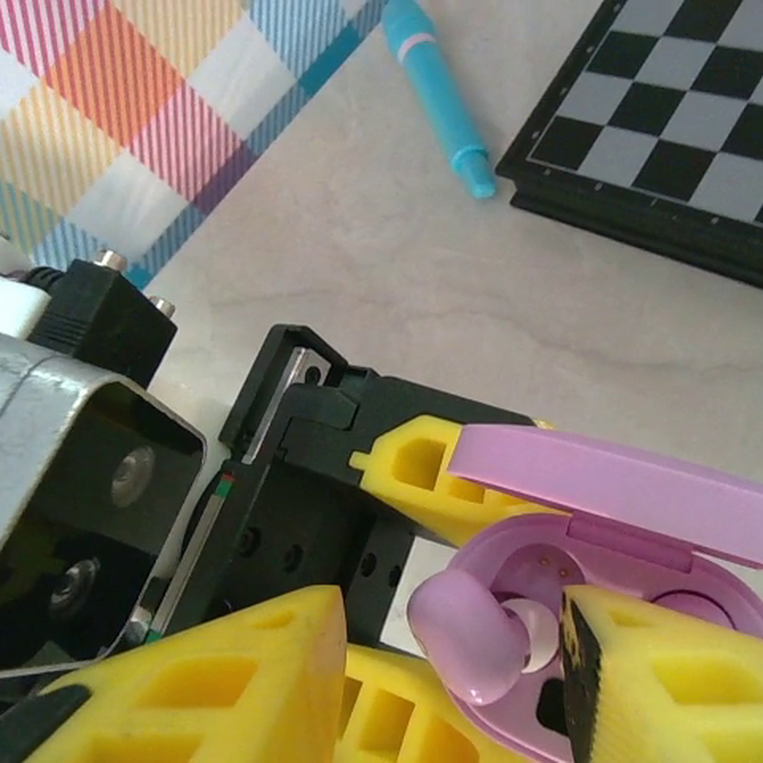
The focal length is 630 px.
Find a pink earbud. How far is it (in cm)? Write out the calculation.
Location: (477, 639)
Edges: (442, 572), (519, 676)
Apparent span = sqrt((519 - 442)**2 + (676 - 572)**2) = 129 px
True span ~ 2.0 cm
Distance from the camera = focal length * true span / apparent span = 630 * 2.0 / 129 = 9.8 cm
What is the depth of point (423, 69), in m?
0.530
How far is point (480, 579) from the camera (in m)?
0.105
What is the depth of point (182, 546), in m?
0.137
